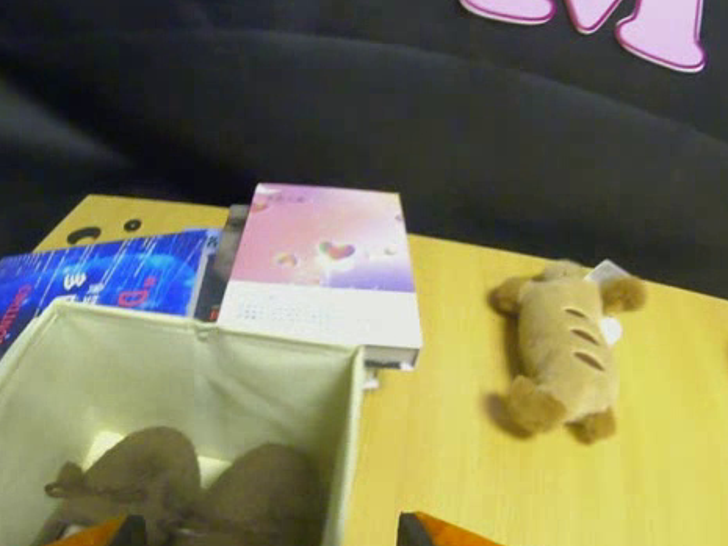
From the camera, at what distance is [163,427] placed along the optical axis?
12.33 inches

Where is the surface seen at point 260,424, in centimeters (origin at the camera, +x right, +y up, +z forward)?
(-6.3, -10.8, 30.2)

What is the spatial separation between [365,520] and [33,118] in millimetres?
734

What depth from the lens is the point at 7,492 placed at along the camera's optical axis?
21.6 cm

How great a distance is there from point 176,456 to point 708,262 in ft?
2.806

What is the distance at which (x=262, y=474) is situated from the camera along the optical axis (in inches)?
11.13

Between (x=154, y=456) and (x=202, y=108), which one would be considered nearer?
(x=154, y=456)

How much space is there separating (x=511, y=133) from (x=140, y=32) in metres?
0.488

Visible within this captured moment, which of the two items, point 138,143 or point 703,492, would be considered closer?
point 703,492

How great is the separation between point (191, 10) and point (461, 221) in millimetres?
476

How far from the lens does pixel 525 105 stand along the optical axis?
60.0 cm

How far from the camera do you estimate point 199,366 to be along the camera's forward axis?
27.5 cm

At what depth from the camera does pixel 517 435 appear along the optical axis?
424 mm

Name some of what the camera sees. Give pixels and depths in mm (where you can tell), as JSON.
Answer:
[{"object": "blue book", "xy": [82, 291]}, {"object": "open cream fabric storage box", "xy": [3, 456], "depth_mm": 217}, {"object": "wooden table", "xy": [645, 510], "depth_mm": 363}, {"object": "brown plush toy", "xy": [564, 351], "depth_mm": 435}, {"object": "pink box-like book", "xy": [324, 268], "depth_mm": 432}]

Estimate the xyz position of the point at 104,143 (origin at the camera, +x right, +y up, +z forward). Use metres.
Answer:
(-0.362, 0.225, 0.650)

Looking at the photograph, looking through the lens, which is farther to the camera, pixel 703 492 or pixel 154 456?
pixel 703 492

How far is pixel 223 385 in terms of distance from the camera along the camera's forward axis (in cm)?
28.3

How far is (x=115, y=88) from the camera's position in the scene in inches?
23.22
